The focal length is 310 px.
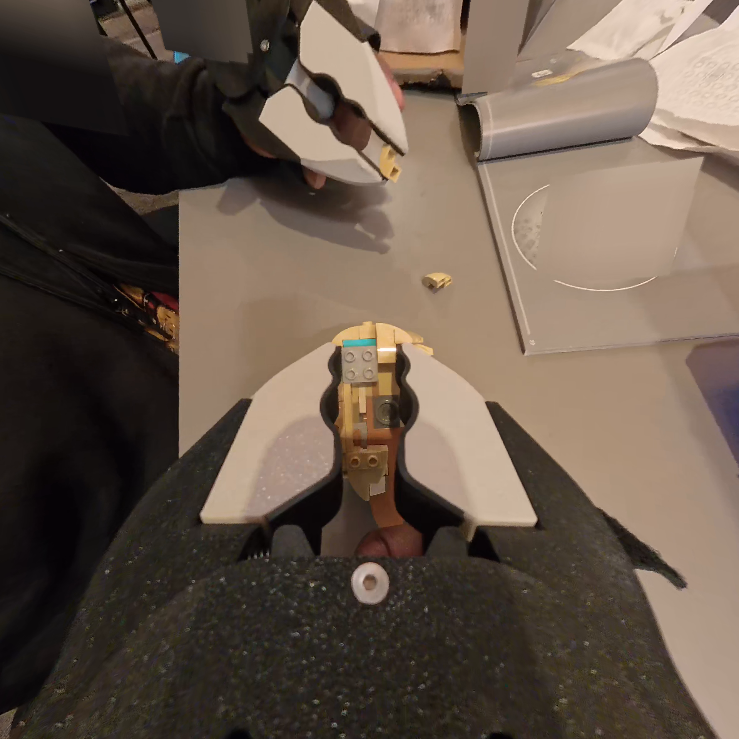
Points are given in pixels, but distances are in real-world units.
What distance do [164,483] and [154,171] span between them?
0.37m

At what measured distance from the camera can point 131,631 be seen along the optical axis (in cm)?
4.7

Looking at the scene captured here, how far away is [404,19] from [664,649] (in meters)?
0.49

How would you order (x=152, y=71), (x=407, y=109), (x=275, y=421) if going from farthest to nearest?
1. (x=407, y=109)
2. (x=152, y=71)
3. (x=275, y=421)

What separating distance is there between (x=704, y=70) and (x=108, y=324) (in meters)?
0.50

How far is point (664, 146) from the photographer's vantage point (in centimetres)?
25.4

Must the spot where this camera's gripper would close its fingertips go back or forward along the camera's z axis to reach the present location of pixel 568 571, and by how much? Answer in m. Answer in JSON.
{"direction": "back", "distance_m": 0.089}

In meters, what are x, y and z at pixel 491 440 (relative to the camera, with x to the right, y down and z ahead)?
(0.032, 0.018, 0.081)

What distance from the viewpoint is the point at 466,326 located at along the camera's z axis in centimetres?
21.4

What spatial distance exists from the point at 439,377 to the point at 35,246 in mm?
256

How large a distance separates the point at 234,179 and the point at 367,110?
200 millimetres

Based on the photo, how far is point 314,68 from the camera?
0.18 meters

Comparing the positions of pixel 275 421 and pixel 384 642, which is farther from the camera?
pixel 275 421

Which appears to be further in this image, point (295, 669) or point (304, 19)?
point (304, 19)

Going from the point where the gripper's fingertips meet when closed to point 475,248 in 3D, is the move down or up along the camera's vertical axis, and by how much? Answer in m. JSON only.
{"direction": "up", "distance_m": 0.084}

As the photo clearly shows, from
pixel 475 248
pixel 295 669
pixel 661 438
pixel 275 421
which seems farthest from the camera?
pixel 475 248

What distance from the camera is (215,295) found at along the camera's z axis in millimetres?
255

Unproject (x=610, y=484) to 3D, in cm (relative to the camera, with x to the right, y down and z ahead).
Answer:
(12.9, 6.2, 16.6)

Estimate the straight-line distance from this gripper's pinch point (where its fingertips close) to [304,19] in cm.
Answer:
19.3

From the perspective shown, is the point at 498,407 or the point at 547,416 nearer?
the point at 498,407

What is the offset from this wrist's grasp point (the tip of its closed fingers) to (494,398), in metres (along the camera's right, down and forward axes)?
(0.078, 0.028, 0.049)

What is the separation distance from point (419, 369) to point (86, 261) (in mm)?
253

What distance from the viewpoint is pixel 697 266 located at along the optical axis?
0.680 ft

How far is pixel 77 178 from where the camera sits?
24.2 centimetres

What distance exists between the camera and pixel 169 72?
0.26m

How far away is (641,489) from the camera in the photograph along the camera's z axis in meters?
0.16

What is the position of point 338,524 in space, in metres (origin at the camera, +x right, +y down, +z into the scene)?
(-0.018, 0.088, 0.176)
